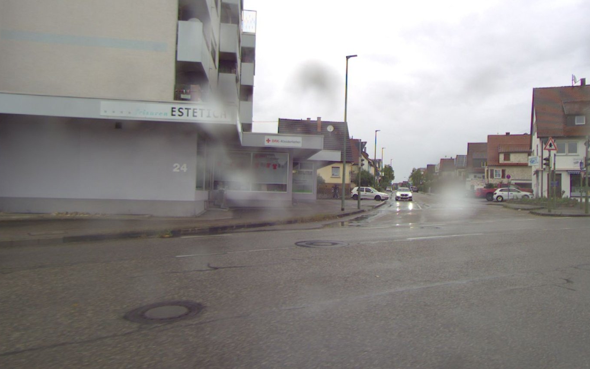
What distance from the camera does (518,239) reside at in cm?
1051

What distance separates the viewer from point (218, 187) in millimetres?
24103

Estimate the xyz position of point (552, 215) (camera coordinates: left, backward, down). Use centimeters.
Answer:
(-1234, -1968, 142)

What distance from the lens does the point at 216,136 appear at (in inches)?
905

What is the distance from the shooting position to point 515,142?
6661 cm

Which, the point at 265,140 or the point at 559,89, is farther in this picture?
the point at 559,89

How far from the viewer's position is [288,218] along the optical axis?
1645cm

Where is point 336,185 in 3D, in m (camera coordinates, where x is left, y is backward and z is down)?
(-5.06, -51.61, 0.11)

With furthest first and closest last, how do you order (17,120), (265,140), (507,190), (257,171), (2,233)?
(507,190) → (257,171) → (265,140) → (17,120) → (2,233)

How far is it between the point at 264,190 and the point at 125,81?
1001 cm

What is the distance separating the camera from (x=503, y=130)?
6947 cm

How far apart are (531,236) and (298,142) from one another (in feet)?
46.2

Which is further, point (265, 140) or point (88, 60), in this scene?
point (265, 140)

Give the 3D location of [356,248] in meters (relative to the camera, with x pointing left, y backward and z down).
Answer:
(-1.31, -8.91, 1.29)

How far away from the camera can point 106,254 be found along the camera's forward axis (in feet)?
54.8

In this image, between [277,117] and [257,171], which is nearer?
[257,171]

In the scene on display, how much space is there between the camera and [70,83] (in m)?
16.6

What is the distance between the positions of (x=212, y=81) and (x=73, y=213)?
32.7 ft

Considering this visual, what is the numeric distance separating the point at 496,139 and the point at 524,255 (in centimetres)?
6779

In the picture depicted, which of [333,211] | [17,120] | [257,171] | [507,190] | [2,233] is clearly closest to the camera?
[2,233]

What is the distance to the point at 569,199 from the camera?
3604 centimetres

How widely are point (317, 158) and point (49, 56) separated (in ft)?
72.2

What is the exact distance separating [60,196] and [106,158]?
2.10 meters
